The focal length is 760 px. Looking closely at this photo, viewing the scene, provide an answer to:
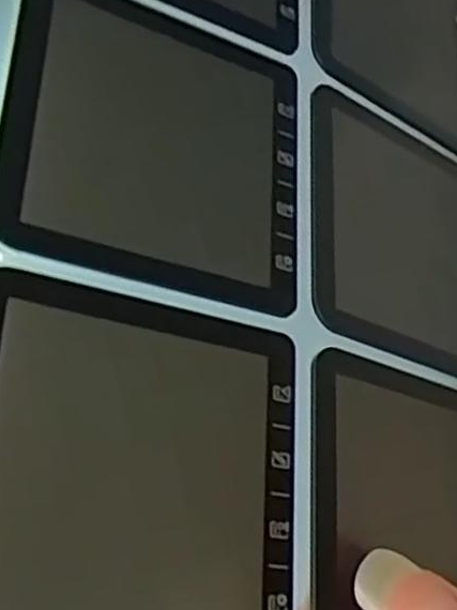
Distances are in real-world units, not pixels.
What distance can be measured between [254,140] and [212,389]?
0.05 meters

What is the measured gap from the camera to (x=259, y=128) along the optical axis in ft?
0.49

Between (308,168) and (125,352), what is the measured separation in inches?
2.12

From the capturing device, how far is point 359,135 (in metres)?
0.16

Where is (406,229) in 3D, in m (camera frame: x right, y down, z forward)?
(0.038, -0.015, 0.163)

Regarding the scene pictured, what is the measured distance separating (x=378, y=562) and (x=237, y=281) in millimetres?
52

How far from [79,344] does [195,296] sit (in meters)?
0.02

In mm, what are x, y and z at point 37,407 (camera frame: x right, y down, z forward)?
(-27, 15, 112)

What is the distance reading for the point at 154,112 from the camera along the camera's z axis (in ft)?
0.48

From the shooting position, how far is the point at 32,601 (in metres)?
0.10

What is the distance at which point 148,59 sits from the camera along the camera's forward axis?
14.9cm

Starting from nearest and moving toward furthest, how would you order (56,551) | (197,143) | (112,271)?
(56,551) < (112,271) < (197,143)

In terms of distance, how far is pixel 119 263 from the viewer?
12.6 centimetres

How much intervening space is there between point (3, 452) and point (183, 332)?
3.3cm

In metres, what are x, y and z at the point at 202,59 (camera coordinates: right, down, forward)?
(-0.004, -0.044, 0.152)

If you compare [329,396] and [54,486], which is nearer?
[54,486]

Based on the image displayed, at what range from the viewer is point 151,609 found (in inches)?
4.02

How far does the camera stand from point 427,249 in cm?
16.4

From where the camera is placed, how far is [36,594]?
0.325 feet

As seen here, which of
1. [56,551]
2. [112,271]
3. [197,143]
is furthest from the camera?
[197,143]
